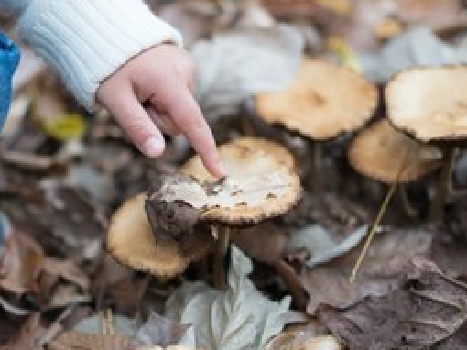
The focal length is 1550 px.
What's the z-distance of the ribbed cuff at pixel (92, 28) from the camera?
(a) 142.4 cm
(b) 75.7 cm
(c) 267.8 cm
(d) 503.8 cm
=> b
